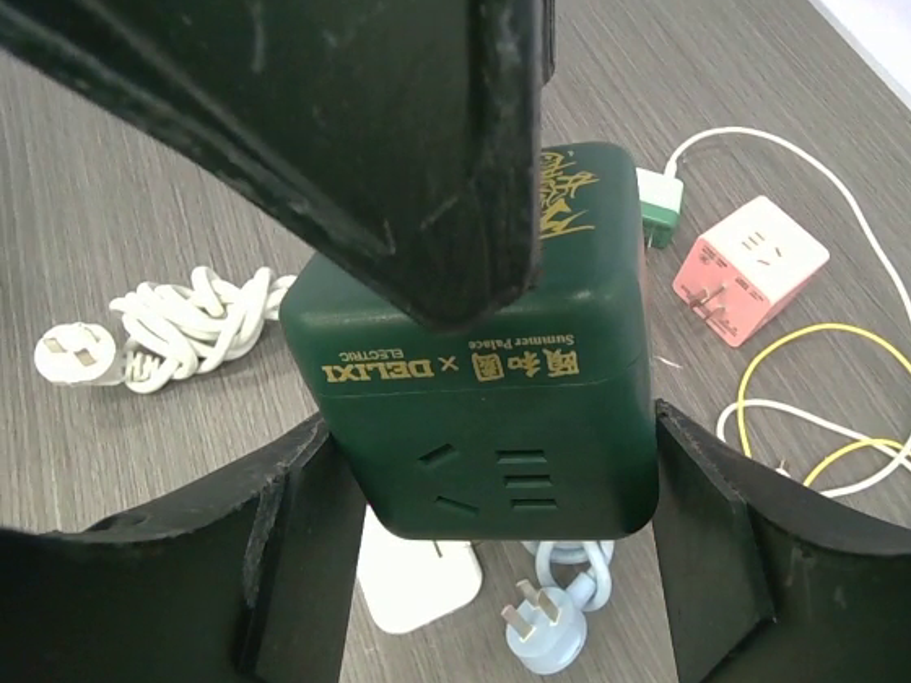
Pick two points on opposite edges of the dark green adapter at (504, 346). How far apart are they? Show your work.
Physical size ≈ 5.3 cm
Edges: (296, 359), (646, 338)
Apparent size = √((646 − 296)² + (359 − 338)²) = 351 px
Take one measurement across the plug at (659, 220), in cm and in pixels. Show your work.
Physical size ≈ 5.2 cm
Edges: (659, 173), (659, 247)
Apparent size = 247 − 173 = 74 px
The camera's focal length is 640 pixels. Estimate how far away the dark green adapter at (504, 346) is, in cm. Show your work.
Depth = focal length × physical size ÷ apparent size = 640 × 5.3 ÷ 351 = 9.7 cm
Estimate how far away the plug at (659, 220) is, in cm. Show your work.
Depth = focal length × physical size ÷ apparent size = 640 × 5.2 ÷ 74 = 45.0 cm
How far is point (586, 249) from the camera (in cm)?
9.0
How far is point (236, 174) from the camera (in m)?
0.05
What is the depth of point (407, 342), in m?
0.09
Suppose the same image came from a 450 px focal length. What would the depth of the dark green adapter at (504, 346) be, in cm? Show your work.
Depth = focal length × physical size ÷ apparent size = 450 × 5.3 ÷ 351 = 6.8 cm
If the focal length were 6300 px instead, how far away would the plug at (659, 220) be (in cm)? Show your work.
Depth = focal length × physical size ÷ apparent size = 6300 × 5.2 ÷ 74 = 442.7 cm
